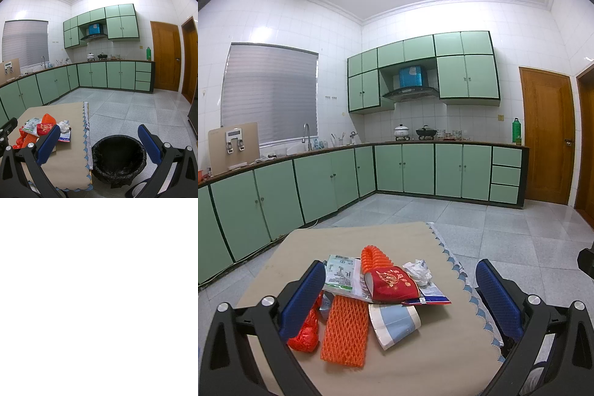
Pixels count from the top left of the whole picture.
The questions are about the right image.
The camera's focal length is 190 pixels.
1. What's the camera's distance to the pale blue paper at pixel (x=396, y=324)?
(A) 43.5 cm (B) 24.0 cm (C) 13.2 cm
(B)
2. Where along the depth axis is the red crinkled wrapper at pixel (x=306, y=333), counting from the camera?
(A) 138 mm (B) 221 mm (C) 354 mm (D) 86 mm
(B)
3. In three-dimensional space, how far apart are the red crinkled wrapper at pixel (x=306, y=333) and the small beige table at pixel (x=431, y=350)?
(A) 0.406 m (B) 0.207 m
(B)
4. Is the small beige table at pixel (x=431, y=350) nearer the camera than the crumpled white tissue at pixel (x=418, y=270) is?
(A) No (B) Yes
(B)
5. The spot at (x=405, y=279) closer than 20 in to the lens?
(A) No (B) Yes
(B)
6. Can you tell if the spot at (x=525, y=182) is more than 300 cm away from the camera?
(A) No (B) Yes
(A)
